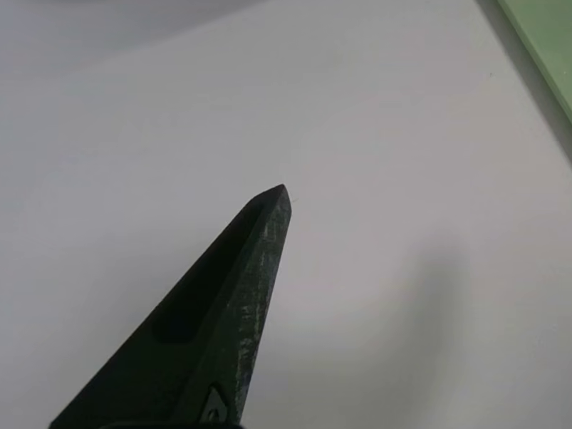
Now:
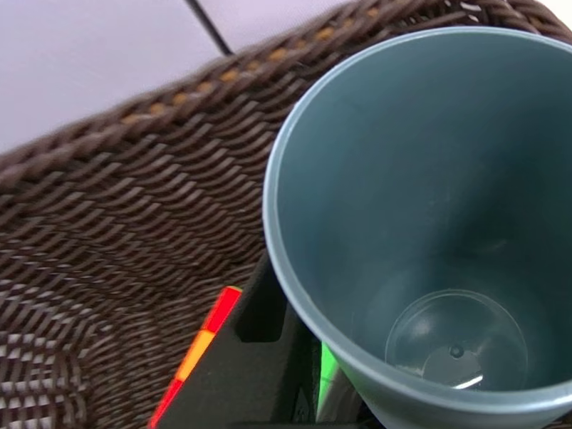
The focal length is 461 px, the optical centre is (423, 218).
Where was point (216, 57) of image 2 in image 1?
out of view
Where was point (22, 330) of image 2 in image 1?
out of view
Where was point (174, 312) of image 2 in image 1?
out of view
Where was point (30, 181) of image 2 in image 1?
out of view
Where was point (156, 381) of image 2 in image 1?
out of view
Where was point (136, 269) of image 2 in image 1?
out of view
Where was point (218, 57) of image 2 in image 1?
out of view
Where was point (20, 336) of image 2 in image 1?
out of view
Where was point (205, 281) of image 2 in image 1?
out of view
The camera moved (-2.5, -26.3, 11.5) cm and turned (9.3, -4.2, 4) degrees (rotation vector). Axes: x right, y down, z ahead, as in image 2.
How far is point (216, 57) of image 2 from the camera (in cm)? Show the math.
Same point in image 1: out of view, so can't triangulate
Estimated depth ≈ 18.7 cm
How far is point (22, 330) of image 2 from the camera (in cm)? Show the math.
Same point in image 1: out of view, so can't triangulate
Estimated depth ≈ 21.2 cm
